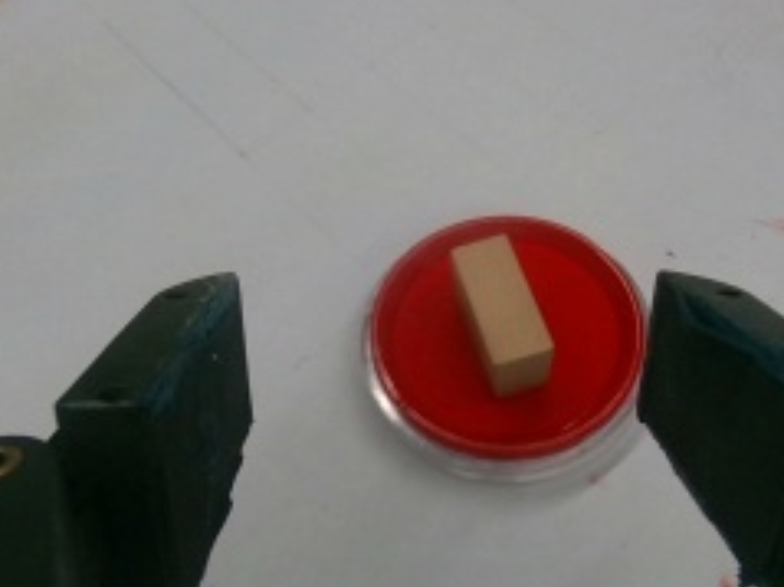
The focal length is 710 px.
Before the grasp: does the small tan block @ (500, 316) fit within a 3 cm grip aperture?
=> yep
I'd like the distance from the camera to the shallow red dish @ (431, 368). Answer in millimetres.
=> About 196 mm from the camera.
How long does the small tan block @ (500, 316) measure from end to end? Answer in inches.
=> Approximately 1.5 in.
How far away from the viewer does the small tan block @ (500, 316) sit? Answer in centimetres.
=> I'd say 17.3 cm.
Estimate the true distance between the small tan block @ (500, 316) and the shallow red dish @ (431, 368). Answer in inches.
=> About 1.2 in apart.
